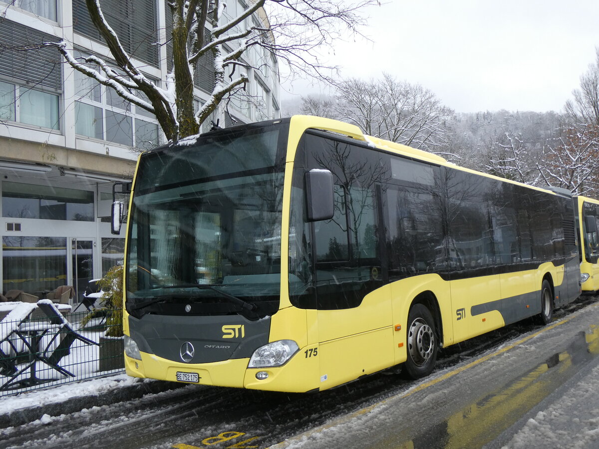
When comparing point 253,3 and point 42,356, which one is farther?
point 253,3

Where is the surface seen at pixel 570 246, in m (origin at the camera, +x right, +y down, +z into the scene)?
(7.28, 0.60, 13.49)

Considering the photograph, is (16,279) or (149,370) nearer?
(149,370)

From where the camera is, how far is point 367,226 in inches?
234

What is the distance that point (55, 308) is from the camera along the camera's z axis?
743 cm

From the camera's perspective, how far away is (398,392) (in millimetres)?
6137

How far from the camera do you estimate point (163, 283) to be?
5457 millimetres

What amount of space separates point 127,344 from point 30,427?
1.35 meters

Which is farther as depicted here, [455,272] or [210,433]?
[455,272]

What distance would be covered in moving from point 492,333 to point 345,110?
2741cm

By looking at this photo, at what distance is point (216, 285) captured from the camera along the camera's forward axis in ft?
16.5

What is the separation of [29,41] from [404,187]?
10.3 meters

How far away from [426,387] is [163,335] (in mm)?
3270

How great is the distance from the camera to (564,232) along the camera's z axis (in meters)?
13.0

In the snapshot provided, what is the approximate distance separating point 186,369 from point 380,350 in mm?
2192

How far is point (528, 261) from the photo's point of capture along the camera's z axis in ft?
34.4

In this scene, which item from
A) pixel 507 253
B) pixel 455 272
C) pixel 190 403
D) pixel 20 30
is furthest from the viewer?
pixel 20 30

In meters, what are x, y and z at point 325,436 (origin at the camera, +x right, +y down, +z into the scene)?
(0.24, 1.95, 4.62)

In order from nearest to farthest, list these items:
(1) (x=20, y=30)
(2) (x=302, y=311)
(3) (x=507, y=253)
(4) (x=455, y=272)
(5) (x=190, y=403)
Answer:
(2) (x=302, y=311), (5) (x=190, y=403), (4) (x=455, y=272), (3) (x=507, y=253), (1) (x=20, y=30)

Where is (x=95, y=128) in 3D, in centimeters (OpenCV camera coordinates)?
(-655, -306, 1611)

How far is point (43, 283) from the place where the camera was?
1614 cm

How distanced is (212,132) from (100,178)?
12498 mm

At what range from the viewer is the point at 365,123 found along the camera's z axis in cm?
3556
